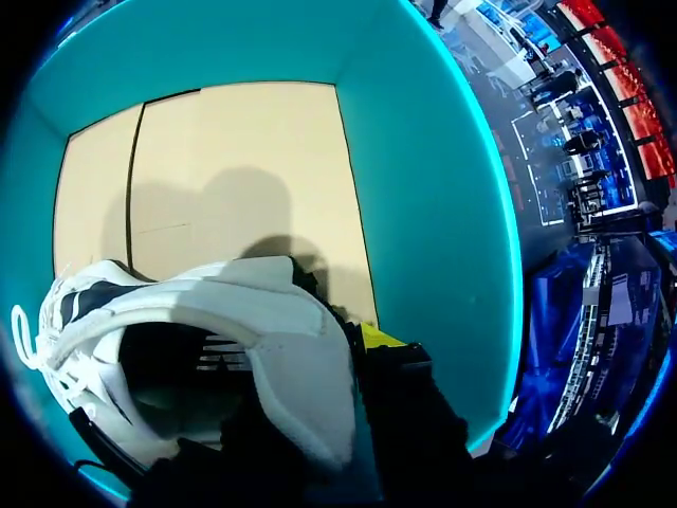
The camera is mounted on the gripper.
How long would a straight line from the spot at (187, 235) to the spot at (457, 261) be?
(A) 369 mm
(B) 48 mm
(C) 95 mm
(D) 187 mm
D

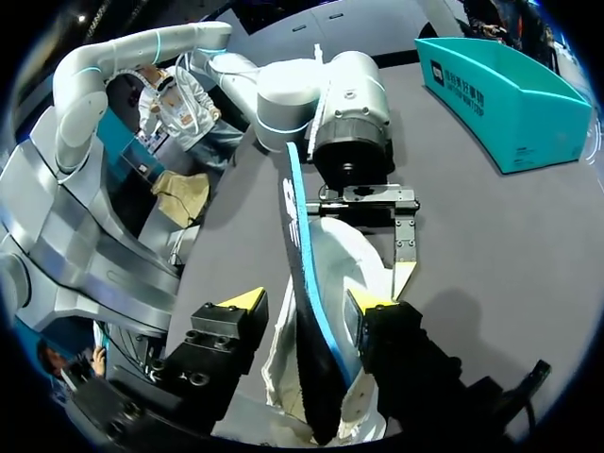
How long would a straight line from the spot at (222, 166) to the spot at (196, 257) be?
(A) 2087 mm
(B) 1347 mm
B

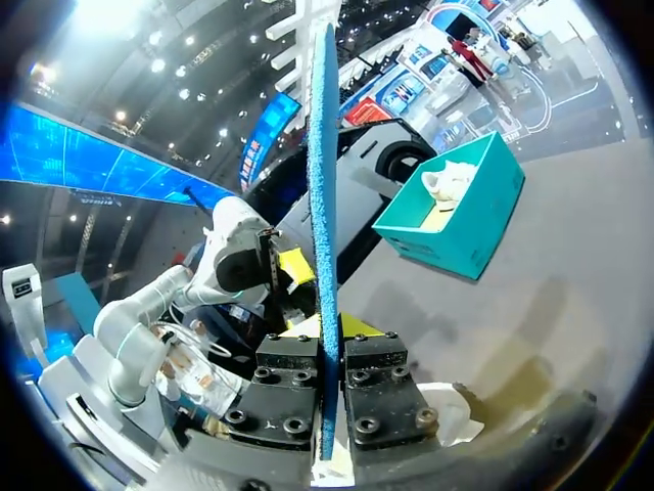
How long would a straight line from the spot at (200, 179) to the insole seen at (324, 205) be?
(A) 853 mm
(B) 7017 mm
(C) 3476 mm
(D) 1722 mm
B

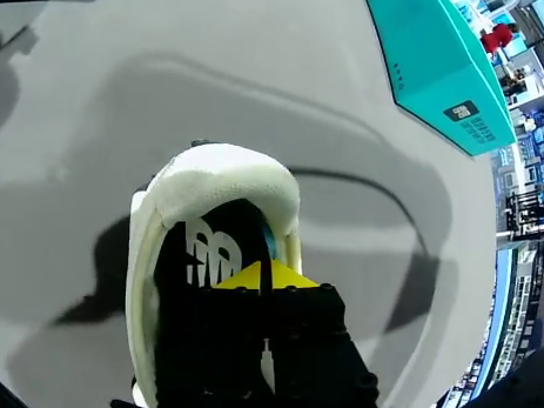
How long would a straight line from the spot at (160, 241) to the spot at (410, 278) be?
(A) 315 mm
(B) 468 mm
A

